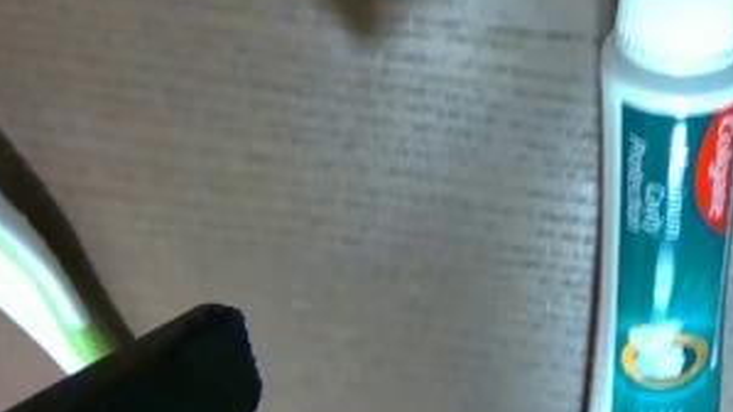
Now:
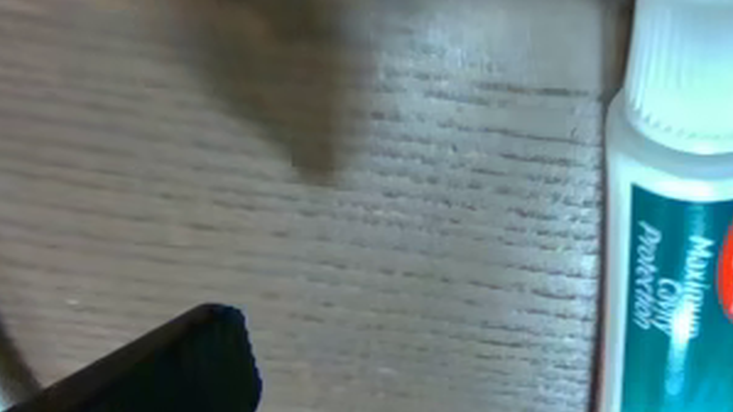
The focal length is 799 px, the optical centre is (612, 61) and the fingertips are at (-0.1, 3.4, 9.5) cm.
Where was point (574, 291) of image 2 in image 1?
[577, 214]
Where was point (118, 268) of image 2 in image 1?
[184, 197]
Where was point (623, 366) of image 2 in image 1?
[618, 269]
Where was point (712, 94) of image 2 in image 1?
[686, 26]
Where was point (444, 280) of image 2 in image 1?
[465, 204]
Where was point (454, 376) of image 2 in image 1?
[474, 293]
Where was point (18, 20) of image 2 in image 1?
out of view
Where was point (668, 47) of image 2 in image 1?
out of view
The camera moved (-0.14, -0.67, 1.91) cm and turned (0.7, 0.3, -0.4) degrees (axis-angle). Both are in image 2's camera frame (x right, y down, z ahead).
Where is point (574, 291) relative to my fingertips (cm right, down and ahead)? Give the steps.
Same point in image 1: (577, 214)
Lens distortion: small
Without the rotation = (577, 214) rotated by (-0.7, -0.3, 0.4) degrees = (572, 224)
Disparity in y = 224 − 291 = -67 px
Pixels from centre = 224 − 61 = 163 px
Depth = (focal length × move down − pixels from centre × move ahead) ÷ disparity = (799 × (-0.67) − 163 × 1.91) ÷ (-67) = (-535.33 − 311.33) ÷ (-67) = -846.66 ÷ (-67) = 12.6 cm
Right of the camera = (x − centre x) × depth ÷ focal length = (574 − 612) × 12.6 ÷ 799 = -0.6 cm
Down from the camera = (y − centre y) × depth ÷ focal length = (291 − 61) × 12.6 ÷ 799 = 3.6 cm
From the fingertips = (right, down, depth) − fingertips = (-0.6, 3.6, 12.6) − (-0.1, 3.4, 9.5) = (-0.5, 0.2, 3.1) cm
Between the fingers? no
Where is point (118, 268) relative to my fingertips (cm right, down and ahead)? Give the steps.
Same point in image 1: (184, 197)
Lens distortion: small
Without the rotation = (184, 197) rotated by (-0.7, -0.3, 0.4) degrees = (177, 204)
Disparity in y = 204 − 268 = -64 px
Pixels from centre = 204 − 61 = 143 px
Depth = (focal length × move down − pixels from centre × move ahead) ÷ disparity = (799 × (-0.67) − 143 × 1.91) ÷ (-64) = (-535.33 − 273.13) ÷ (-64) = -808.46 ÷ (-64) = 12.6 cm
Right of the camera = (x − centre x) × depth ÷ focal length = (118 − 612) × 12.6 ÷ 799 = -7.8 cm
Down from the camera = (y − centre y) × depth ÷ focal length = (268 − 61) × 12.6 ÷ 799 = 3.3 cm
From the fingertips = (right, down, depth) − fingertips = (-7.8, 3.3, 12.6) − (-0.1, 3.4, 9.5) = (-7.7, -0.1, 3.1) cm
Between the fingers? no
